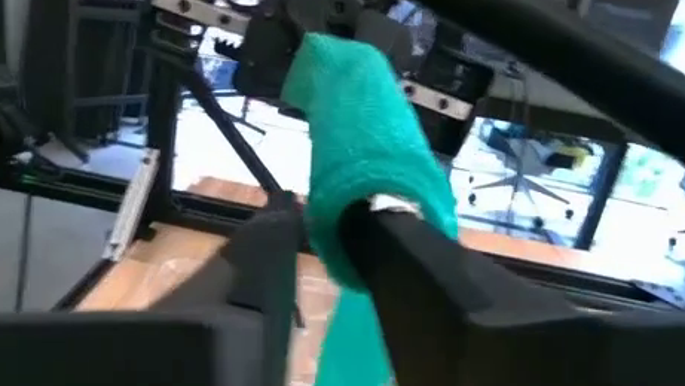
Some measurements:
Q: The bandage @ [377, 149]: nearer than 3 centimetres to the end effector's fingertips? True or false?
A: True
